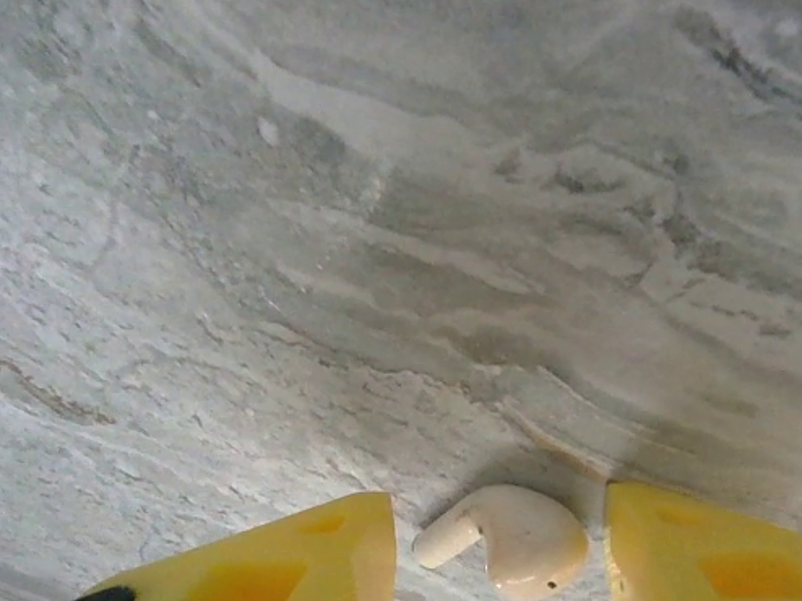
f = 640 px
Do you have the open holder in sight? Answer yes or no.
No
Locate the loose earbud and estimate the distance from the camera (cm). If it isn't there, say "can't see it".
517,540, 8.8cm
